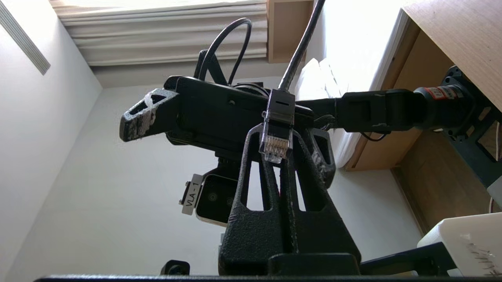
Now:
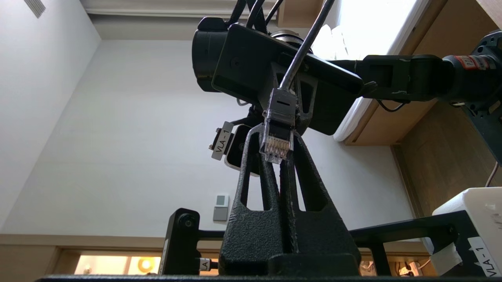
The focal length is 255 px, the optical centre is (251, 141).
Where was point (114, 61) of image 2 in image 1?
[115, 107]
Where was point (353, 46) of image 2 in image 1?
[341, 77]
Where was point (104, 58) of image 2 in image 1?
[106, 105]
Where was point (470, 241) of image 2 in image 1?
[450, 273]
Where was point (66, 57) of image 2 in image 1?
[69, 108]
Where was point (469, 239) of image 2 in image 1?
[448, 271]
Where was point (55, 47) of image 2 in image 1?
[58, 99]
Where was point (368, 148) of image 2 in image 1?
[368, 173]
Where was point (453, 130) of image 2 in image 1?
[449, 149]
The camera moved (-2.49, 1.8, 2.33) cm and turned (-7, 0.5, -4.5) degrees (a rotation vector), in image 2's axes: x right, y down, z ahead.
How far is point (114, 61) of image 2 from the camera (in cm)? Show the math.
In image 1: (115, 107)
Lens distortion: small
Corrected for the turn = (115, 107) rotated by (7, -0.5, 4.5) degrees = (113, 63)
Disparity in y = 63 - 61 = 2 px, too small to triangulate
Depth ~ 233.6 cm
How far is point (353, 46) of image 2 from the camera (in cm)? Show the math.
In image 1: (341, 77)
Lens distortion: small
Corrected for the turn = (341, 77) rotated by (7, -0.5, 4.5) degrees = (348, 51)
Disparity in x = 348 - 353 = -5 px, too small to triangulate
Depth ~ 153.5 cm
